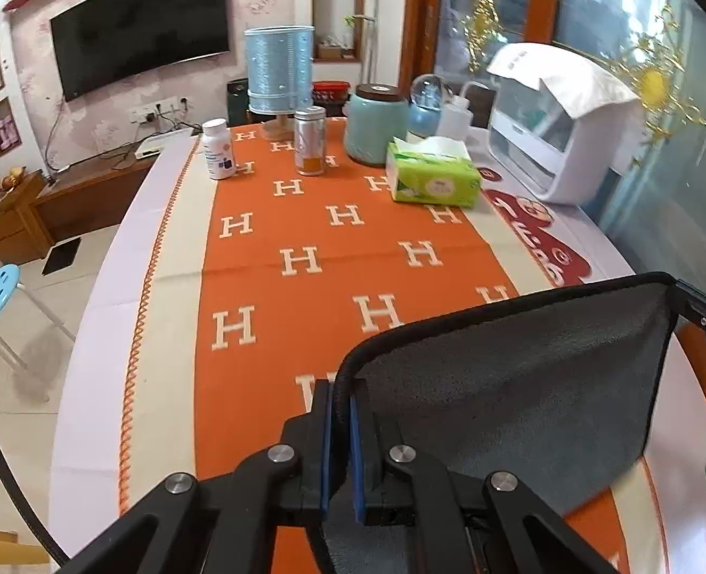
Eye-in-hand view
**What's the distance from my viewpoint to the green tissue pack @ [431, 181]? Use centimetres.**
45.4 centimetres from the camera.

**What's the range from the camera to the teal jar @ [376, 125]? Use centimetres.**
Looks like 50.3 centimetres.

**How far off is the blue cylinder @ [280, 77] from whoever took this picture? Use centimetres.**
Roughly 51.8 centimetres.

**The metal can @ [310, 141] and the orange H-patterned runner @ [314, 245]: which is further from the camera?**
That would be the metal can.

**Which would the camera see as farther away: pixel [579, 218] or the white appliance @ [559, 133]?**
The farther one is pixel [579, 218].

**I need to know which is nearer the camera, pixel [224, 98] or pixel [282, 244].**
Pixel [282, 244], it seems.

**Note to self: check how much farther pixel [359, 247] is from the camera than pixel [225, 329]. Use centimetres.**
Roughly 9.4 centimetres.

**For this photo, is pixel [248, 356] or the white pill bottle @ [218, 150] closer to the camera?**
Pixel [248, 356], by the look of it.

